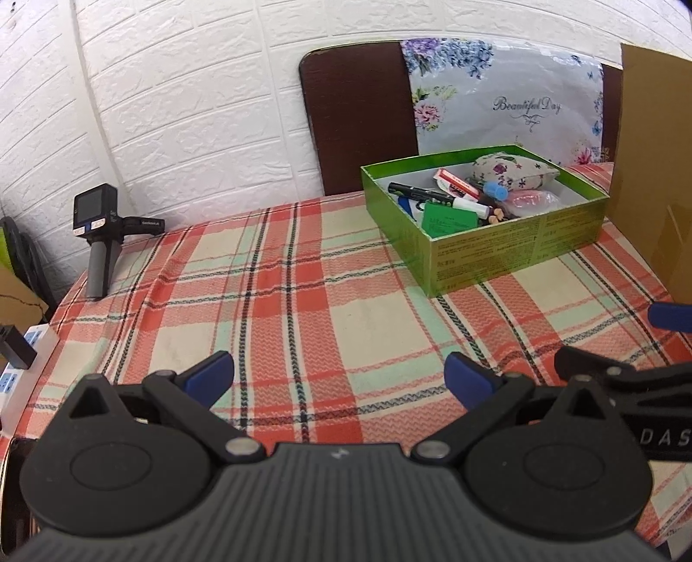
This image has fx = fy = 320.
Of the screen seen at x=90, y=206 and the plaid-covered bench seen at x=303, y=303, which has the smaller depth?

plaid-covered bench

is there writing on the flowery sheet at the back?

yes, it says "beautiful day".

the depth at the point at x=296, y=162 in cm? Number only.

49.0

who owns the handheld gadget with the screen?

can't tell from the photo

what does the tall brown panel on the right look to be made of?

cardboard

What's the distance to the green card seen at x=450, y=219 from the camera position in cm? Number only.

29.7

